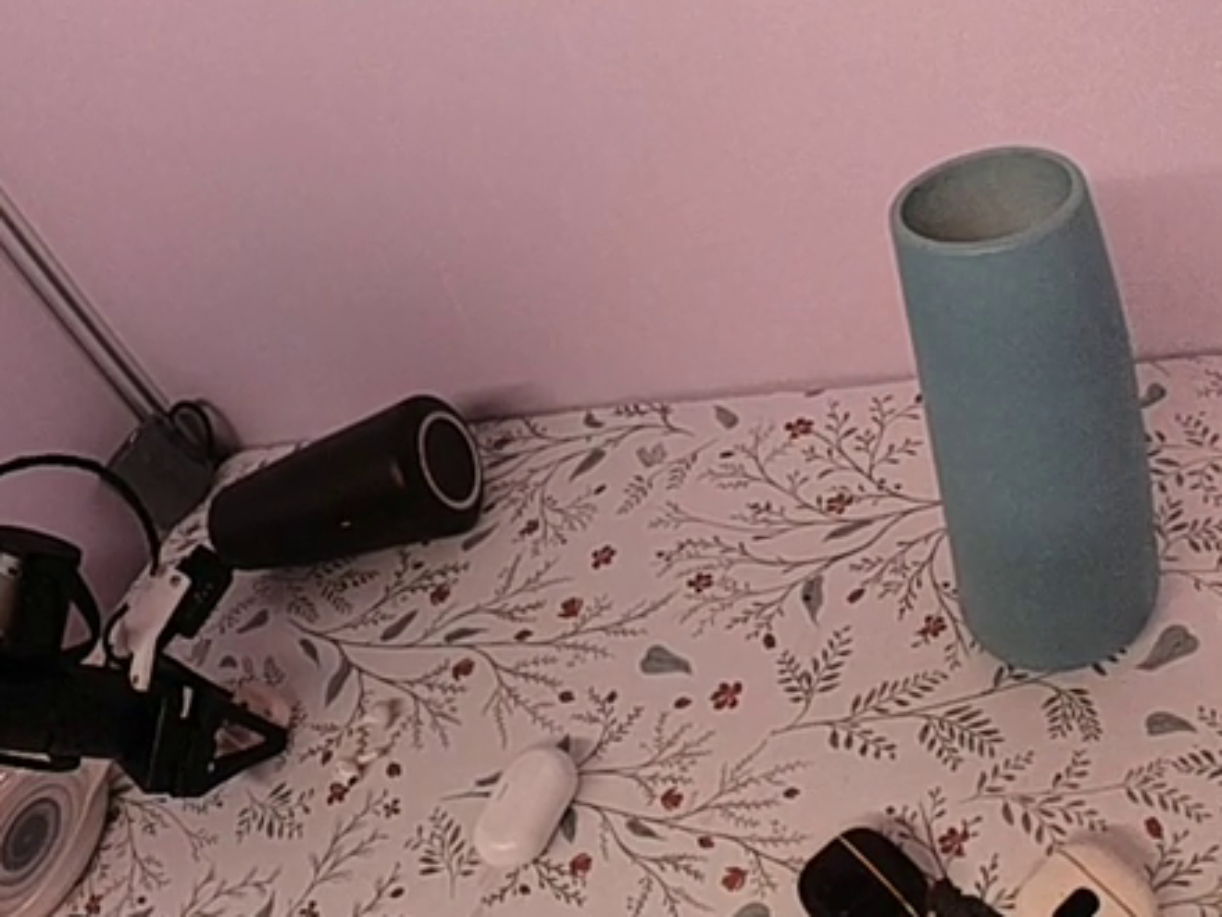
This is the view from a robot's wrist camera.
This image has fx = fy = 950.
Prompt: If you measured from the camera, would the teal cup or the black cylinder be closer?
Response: The teal cup.

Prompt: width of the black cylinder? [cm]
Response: 8.2 cm.

